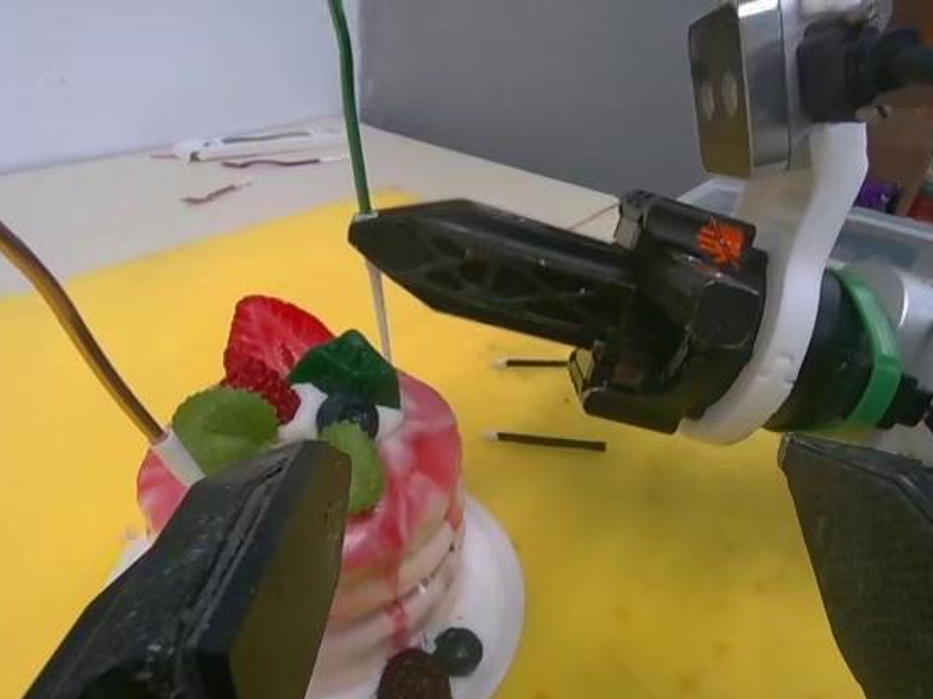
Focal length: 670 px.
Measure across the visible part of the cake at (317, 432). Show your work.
True size ≈ 9.7 cm
Opposite edges: (247, 299), (422, 630)
Size in pixels = √((422 - 247)² + (630 - 299)²) = 374 px
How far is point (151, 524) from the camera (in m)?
0.144
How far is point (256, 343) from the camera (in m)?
0.162
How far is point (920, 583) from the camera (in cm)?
6.8
